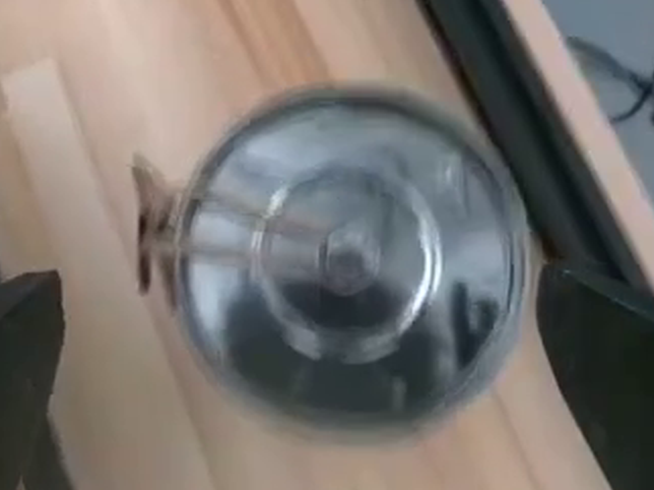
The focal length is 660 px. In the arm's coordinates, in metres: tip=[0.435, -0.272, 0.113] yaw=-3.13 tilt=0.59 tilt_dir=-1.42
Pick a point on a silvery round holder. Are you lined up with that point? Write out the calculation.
Silvery round holder: pixel (334, 247)
Going straight down, the gripper lands at: (305, 303)
Offset right in the picture ≈ 0.006 m
Offset up in the picture ≈ 0.013 m
Picture right, in the arm's axes = (cos(yaw), sin(yaw)) = (cos(-3.13), sin(-3.13)) = (-1.000, -0.012)
Picture up, in the arm's axes = (-sin(yaw), cos(yaw)) = (0.012, -1.000)
Move = offset right × picture right + offset up × picture up = 0.006 × (-1.000, -0.012) + 0.013 × (0.012, -1.000) = (-0.006, -0.013) m
Goal = tip + move = (0.435, -0.272) + (-0.006, -0.013) = (0.429, -0.285) m
Length of the move = √((-0.006)² + (-0.013)²) = 0.014 m
Lined up (within 0.02 m)? 0.014 < 0.02, so yes
